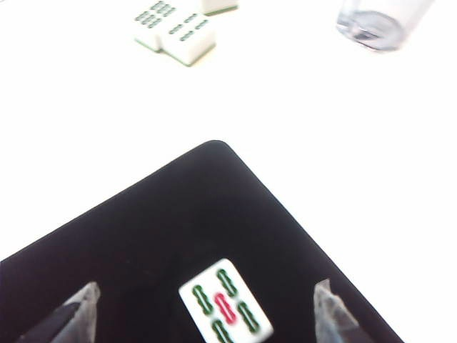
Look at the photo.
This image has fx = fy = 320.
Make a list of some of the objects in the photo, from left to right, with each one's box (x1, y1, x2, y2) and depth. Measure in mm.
- black mat: [0, 141, 401, 343]; 229 mm
- white mahjong tile: [161, 9, 216, 65]; 290 mm
- white mahjong tile: [179, 259, 273, 343]; 176 mm
- clear plastic cup: [337, 0, 433, 51]; 324 mm

